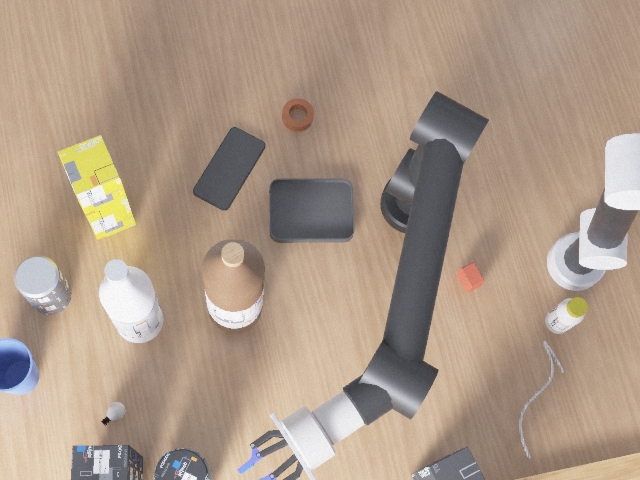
- est. distance the tray at <311, 210> to the cup at <17, 368>: 0.54 metres
- real distance the bottle at <566, 315> to the spot at <296, 170>: 0.51 metres
- est. distance the spot at <53, 303> to the spot at <635, 227>: 0.97 metres
- the cup at <17, 368> depth value: 1.54 metres
- the bottle at <566, 315> depth estimate: 1.55 metres
- the tray at <311, 210> compared to the spot at <421, 260>, nearer: the spot at <421, 260>
- distance between the spot at <421, 260> and the spot at <335, 239>: 0.29 metres
- depth to the spot at <323, 354>: 1.59 metres
